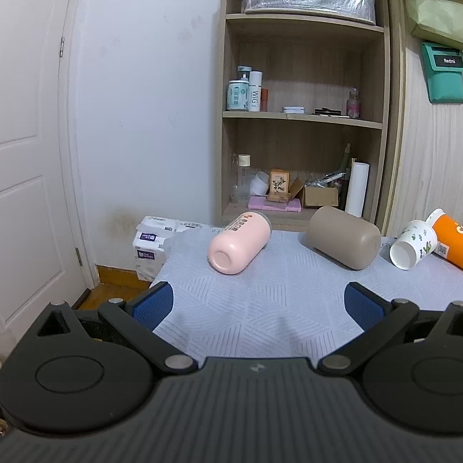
1. How wide is the pink cup at [239, 241], for grasping purposes? A rough figure will do. Write numbers in words.
Six centimetres
2. how far between the pale patterned cloth at [281, 298] and the orange paper cup at [458, 241]
A rough figure will do. Write numbers in words.
Thirty-five centimetres
3. Please determine how far apart the white leaf-print paper cup at [413, 244] and the taupe cup at [344, 237] are. A rough figure will do. Write numbers in words.
Twelve centimetres
4. I'd like the distance from the camera to the pink cup at [239, 241]. A rough figure will do. Write numbers in words.
Thirty-six centimetres
5. Checking: how far is the pale patterned cloth at [281, 298] from my camera right now? A rough figure will do. Write numbers in words.
Thirty-three centimetres
